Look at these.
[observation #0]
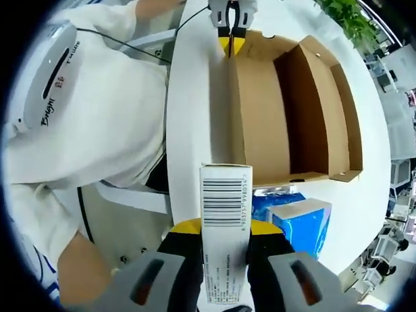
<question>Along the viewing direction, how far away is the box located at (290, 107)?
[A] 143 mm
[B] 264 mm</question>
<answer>[B]</answer>
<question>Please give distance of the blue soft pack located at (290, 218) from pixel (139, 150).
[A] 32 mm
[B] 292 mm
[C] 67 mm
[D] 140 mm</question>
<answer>[B]</answer>
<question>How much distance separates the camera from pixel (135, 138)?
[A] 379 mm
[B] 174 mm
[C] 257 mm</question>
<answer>[C]</answer>
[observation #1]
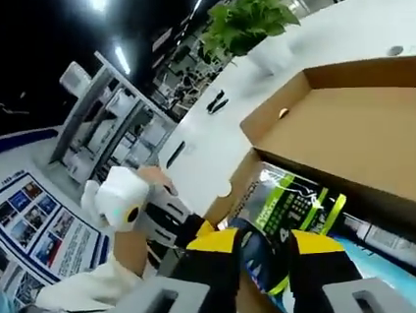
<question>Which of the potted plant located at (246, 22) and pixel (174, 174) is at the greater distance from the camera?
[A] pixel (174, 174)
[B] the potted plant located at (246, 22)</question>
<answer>[A]</answer>
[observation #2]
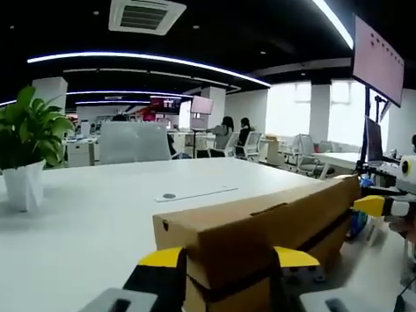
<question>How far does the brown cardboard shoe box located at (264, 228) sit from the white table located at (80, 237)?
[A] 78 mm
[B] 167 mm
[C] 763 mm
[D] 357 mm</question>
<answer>[D]</answer>
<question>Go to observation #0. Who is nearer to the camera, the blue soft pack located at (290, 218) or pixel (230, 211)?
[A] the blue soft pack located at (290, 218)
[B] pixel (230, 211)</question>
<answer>[B]</answer>
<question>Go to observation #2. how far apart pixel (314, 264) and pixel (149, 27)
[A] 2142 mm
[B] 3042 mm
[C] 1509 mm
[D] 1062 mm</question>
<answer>[B]</answer>
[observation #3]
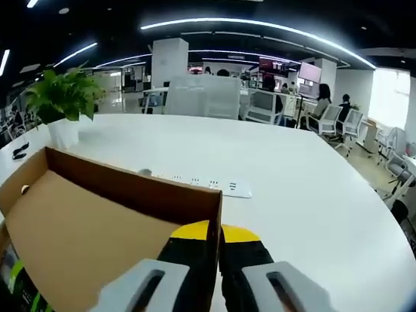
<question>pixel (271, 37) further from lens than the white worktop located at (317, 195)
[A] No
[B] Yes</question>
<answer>[B]</answer>
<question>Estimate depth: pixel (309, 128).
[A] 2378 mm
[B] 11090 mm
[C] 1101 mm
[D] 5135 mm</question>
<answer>[A]</answer>
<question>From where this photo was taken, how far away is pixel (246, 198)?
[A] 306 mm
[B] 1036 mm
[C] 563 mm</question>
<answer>[A]</answer>
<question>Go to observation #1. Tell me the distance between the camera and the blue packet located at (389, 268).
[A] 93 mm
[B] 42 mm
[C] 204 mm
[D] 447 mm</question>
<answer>[A]</answer>
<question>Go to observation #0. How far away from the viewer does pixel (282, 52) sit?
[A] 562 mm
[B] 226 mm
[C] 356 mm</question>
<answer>[B]</answer>
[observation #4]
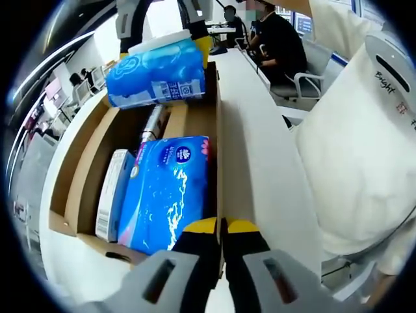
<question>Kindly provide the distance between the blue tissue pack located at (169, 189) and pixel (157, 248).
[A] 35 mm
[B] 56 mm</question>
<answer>[B]</answer>
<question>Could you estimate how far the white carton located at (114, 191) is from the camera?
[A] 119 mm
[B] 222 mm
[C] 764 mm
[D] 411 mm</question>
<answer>[A]</answer>
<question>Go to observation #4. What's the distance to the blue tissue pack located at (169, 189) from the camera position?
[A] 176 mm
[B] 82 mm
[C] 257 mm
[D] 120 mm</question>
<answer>[D]</answer>
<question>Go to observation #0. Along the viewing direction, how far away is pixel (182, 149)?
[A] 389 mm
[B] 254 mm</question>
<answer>[B]</answer>
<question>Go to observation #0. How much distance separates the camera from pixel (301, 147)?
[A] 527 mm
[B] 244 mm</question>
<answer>[B]</answer>
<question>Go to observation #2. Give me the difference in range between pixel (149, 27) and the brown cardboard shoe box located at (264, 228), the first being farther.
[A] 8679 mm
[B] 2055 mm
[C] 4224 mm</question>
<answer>[B]</answer>
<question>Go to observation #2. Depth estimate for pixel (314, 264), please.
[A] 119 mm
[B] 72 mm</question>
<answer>[B]</answer>
